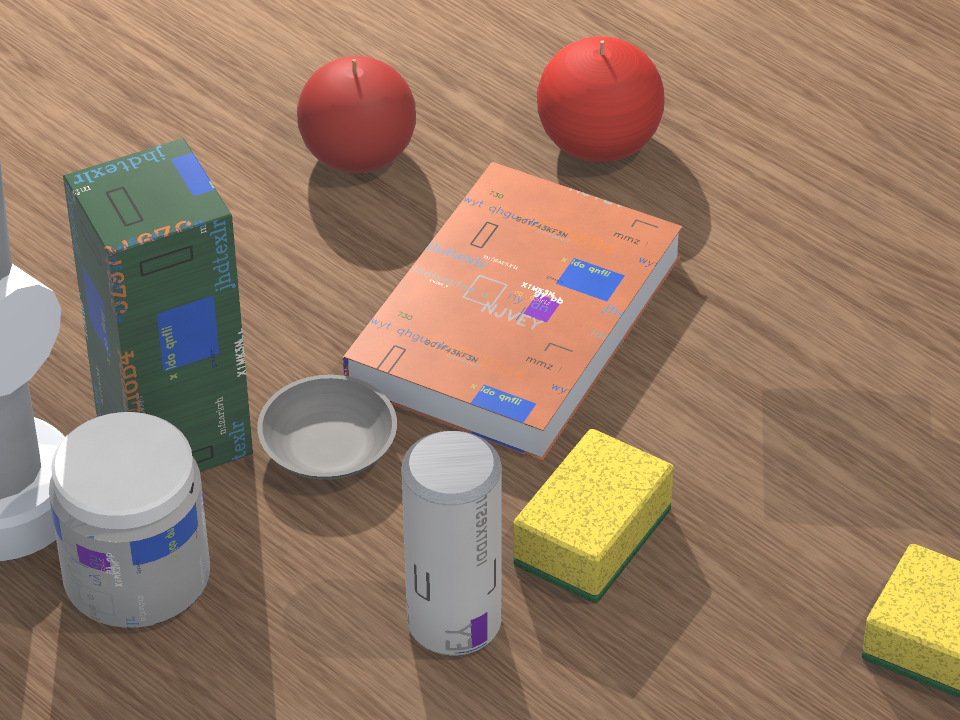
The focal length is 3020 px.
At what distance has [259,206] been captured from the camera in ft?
6.359

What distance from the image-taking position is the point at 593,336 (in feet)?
5.957

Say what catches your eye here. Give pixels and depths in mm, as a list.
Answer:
- sponge (593, 515): 1700 mm
- jar (129, 520): 1628 mm

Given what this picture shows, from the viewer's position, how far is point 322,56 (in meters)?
2.043

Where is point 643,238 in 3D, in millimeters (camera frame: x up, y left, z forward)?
(76, -102, 1876)

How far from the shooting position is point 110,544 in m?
1.637

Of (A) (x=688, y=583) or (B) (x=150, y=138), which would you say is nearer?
(A) (x=688, y=583)

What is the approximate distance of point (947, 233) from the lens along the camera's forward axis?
1.917 m

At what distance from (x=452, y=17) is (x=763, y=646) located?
58.2 centimetres

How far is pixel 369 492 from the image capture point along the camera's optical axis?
1765 mm

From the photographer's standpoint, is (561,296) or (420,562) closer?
(420,562)

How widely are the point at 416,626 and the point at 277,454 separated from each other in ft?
0.525

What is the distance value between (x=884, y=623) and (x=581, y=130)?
427 millimetres

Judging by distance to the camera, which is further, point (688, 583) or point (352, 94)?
point (352, 94)

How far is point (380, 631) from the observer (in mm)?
1692

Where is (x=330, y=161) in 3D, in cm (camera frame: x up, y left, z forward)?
(12.7, 9.6, 193.1)

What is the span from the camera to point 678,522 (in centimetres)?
174.7

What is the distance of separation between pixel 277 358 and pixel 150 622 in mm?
223
